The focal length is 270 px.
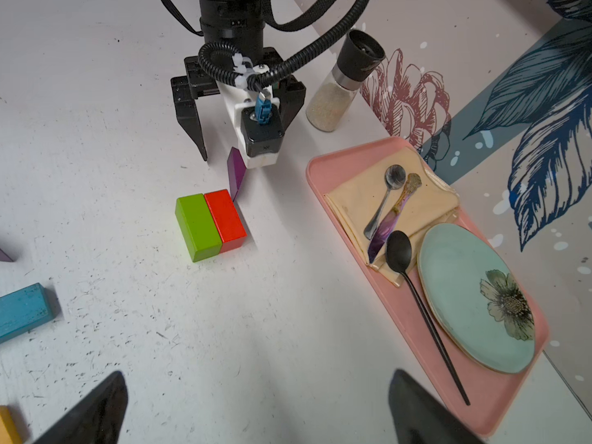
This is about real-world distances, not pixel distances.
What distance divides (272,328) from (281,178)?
0.195 meters

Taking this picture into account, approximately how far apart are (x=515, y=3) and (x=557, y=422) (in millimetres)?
536

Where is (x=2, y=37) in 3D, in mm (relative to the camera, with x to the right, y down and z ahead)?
(-369, -216, 302)

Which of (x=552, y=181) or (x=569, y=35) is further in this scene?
(x=552, y=181)

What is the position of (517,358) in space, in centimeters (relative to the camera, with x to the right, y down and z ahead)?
(28.6, 16.9, 40.0)

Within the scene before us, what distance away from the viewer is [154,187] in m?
0.304

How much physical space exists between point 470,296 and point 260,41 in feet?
1.392

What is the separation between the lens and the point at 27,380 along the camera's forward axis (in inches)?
7.22

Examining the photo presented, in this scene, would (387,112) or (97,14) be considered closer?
(97,14)

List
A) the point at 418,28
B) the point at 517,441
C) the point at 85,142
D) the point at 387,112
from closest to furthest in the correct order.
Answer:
the point at 85,142 → the point at 517,441 → the point at 418,28 → the point at 387,112

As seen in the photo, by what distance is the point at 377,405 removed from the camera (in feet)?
1.001

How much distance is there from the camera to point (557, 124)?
0.435m

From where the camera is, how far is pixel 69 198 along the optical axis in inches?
10.06

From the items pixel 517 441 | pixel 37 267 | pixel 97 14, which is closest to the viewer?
pixel 37 267

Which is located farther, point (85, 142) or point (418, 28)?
point (418, 28)

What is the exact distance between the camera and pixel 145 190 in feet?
0.974

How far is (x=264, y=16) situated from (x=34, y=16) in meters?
0.351

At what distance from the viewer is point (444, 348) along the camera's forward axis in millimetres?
372

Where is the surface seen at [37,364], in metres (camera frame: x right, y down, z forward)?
(-0.206, 0.106, 0.190)

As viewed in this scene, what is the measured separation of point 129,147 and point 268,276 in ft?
0.733

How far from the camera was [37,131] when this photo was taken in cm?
27.1

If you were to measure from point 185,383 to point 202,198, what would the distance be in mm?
169

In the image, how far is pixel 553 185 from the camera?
45.0 cm
